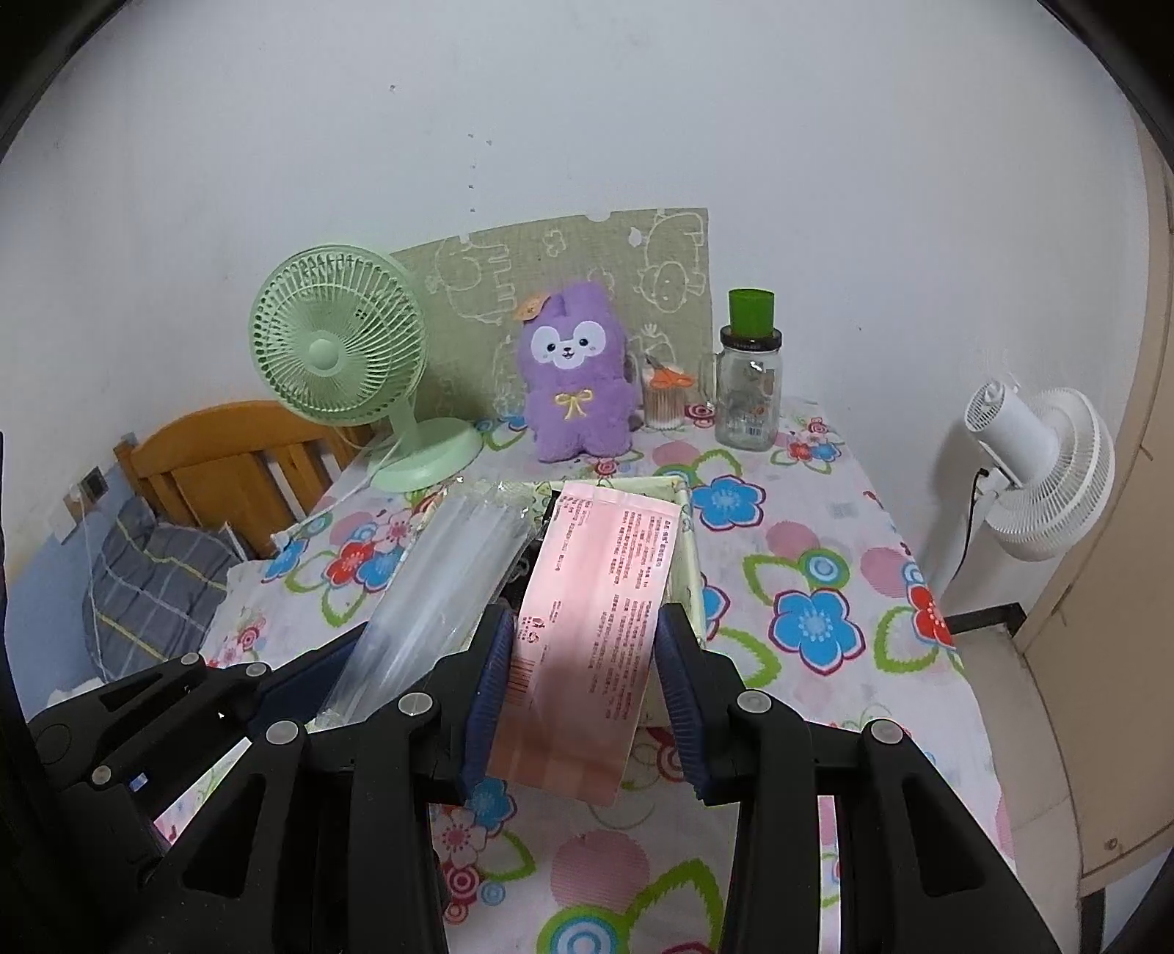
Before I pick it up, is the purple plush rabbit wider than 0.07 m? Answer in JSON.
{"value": true}
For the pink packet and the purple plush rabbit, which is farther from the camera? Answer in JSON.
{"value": "purple plush rabbit"}
